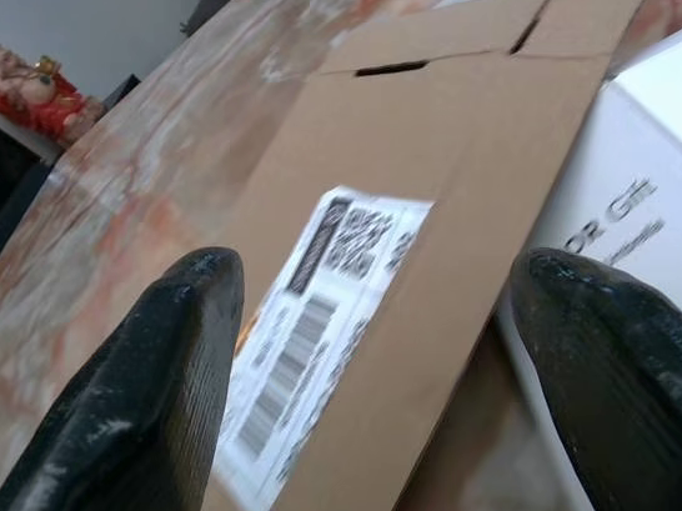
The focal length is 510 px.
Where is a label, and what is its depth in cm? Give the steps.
Position in the image: (322, 306)
Endpoints: (223, 487), (379, 195)
Span in pixels = √((379 - 223)² + (487 - 195)²) = 331 px
Physical span ≈ 10.4 cm
Depth = focal length · physical span / span in pixels = 510 · 10.4 / 331 = 16.0 cm
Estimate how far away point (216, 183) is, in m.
0.342
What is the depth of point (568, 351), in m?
0.080
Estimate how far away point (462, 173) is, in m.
0.148
